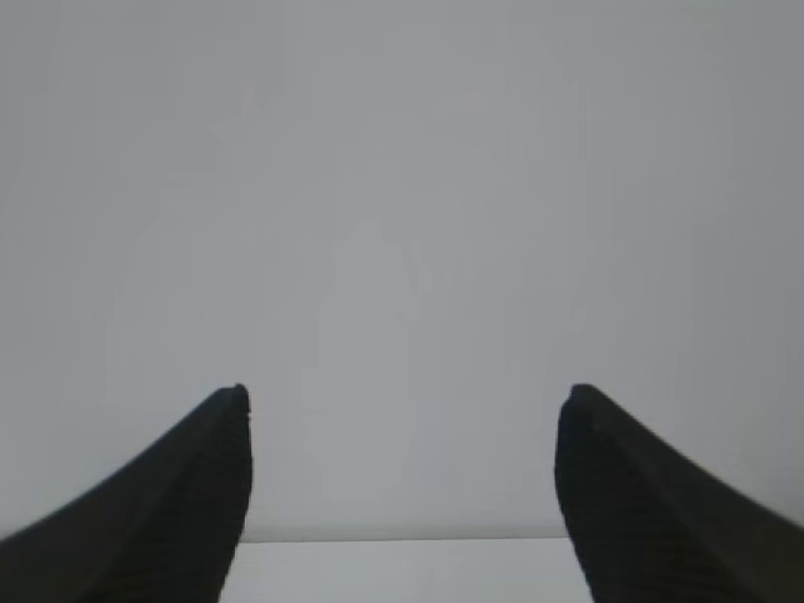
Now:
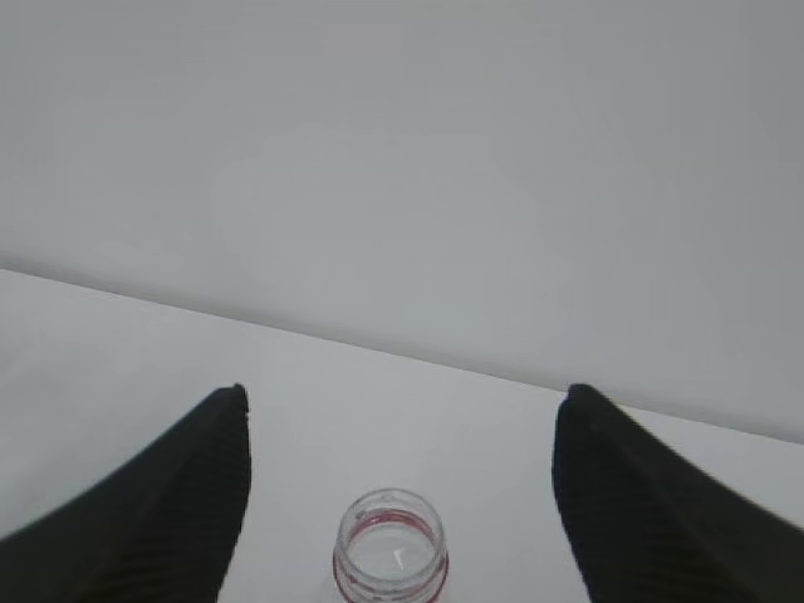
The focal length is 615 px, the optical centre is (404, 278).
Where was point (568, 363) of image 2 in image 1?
[432, 508]
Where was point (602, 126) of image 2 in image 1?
[397, 318]
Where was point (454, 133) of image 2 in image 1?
[282, 342]
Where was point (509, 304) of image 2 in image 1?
[367, 469]
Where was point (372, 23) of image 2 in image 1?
[192, 271]
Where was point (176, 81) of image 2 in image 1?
[23, 341]
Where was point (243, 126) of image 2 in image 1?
[93, 368]
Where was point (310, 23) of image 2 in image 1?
[139, 278]
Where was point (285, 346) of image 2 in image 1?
hidden
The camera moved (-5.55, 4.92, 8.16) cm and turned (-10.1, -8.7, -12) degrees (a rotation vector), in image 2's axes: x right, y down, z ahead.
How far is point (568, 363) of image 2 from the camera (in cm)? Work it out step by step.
Match in image 1: (432, 508)
Lens distortion: small
Without the rotation = (432, 508) rotated by (10.1, 8.7, 12) degrees = (487, 404)
Shift in x = 487 - 568 = -81 px
Pixels from centre = 487 - 404 = 83 px
Depth = (focal length · move right - pixels from centre · move ahead) / shift = (615 · (-5.55) - 83 · 8.16) / (-81) = (-3413.25 - 677.28) / (-81) = -4090.53 / (-81) = 50.5 cm
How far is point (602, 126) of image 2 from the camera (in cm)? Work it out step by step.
Match in image 1: (397, 318)
Lens distortion: small
Without the rotation = (397, 318) rotated by (10.1, 8.7, 12) degrees = (494, 217)
Shift in x = 494 - 602 = -108 px
Pixels from centre = 494 - 404 = 90 px
Depth = (focal length · move right - pixels from centre · move ahead) / shift = (615 · (-5.55) - 90 · 8.16) / (-108) = (-3413.25 - 734.4) / (-108) = -4147.65 / (-108) = 38.4 cm
